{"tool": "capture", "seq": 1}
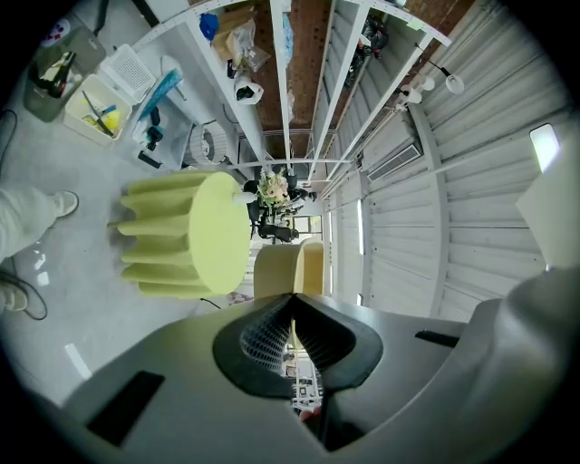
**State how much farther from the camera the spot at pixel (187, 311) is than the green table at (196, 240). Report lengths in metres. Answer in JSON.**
{"estimate_m": 0.75}

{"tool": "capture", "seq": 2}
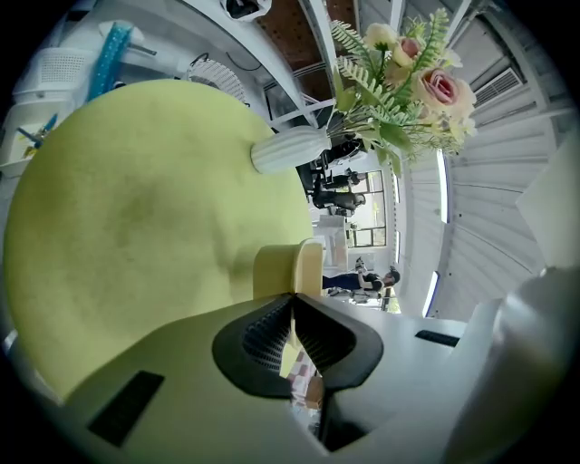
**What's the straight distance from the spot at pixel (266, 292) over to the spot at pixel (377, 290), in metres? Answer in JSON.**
{"estimate_m": 2.34}

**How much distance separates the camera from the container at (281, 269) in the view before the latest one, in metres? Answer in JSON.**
{"estimate_m": 0.12}

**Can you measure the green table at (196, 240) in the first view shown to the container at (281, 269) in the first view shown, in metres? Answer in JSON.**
{"estimate_m": 0.45}

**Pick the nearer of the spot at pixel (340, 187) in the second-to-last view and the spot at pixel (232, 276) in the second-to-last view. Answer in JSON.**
{"estimate": "spot at pixel (232, 276) in the second-to-last view"}

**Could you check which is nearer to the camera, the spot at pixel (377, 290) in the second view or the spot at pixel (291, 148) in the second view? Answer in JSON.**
{"estimate": "spot at pixel (291, 148) in the second view"}

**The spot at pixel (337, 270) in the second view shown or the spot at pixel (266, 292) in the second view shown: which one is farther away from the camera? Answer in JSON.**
{"estimate": "spot at pixel (337, 270) in the second view shown"}

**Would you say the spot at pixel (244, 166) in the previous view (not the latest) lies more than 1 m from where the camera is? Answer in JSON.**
{"estimate": true}

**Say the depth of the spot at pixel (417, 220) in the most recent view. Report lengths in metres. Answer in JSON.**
{"estimate_m": 3.32}

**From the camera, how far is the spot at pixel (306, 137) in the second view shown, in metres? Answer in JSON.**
{"estimate_m": 0.18}

